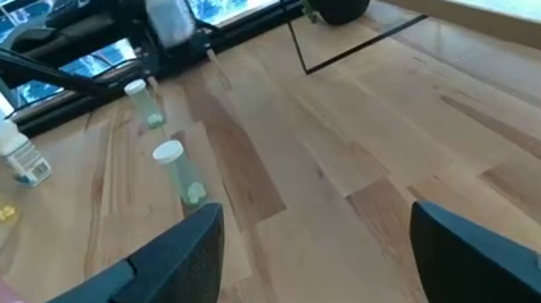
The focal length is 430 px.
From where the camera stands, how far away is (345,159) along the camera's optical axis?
1.269 ft

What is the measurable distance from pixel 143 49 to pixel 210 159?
0.355 metres

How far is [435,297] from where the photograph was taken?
0.092m

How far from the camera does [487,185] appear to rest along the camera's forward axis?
0.307m

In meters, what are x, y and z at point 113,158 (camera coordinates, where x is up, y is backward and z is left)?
(-0.008, -0.550, 0.198)

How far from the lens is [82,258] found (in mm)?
403

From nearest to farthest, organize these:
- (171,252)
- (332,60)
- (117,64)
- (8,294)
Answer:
(171,252) < (8,294) < (332,60) < (117,64)

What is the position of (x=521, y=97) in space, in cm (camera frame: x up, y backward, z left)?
(4.8, -37.2, -22.3)

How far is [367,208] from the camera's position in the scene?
33.0cm

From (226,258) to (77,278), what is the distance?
0.144 metres

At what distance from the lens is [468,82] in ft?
1.368

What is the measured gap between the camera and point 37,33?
1000mm

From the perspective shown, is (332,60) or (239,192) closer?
(239,192)

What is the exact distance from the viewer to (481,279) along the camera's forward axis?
0.242ft

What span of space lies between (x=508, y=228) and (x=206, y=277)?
25.1 centimetres

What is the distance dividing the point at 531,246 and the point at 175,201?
0.304 meters

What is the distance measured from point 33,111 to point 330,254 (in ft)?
2.172

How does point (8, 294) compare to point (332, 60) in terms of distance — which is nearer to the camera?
point (8, 294)

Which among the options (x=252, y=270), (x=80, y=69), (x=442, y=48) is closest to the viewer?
(x=252, y=270)

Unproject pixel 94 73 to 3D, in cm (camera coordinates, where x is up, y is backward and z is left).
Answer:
(16.0, -88.6, 35.8)

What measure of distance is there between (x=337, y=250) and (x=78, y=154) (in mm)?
432

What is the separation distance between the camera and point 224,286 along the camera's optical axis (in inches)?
12.47
